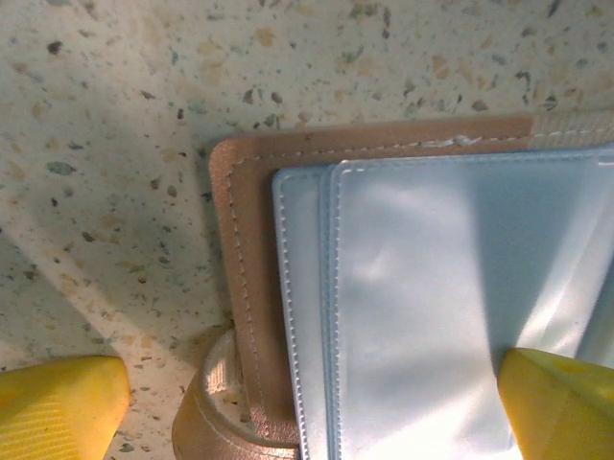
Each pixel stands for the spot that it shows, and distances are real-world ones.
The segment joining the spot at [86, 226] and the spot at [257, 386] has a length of 0.051 m.
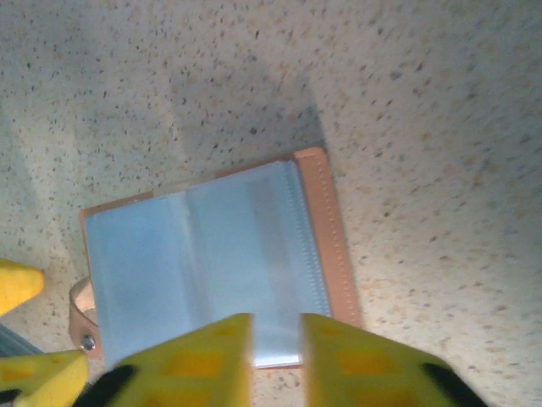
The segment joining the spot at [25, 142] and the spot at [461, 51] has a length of 0.270 m.
